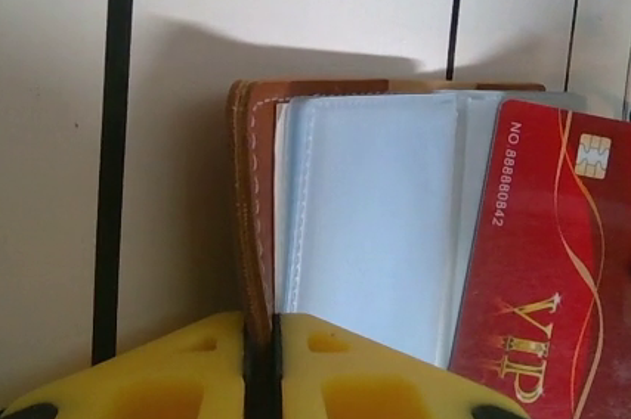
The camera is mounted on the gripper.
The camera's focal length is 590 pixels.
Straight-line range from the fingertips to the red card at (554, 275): 9.4 cm.
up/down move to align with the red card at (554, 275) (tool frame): Down by 2.8 cm.
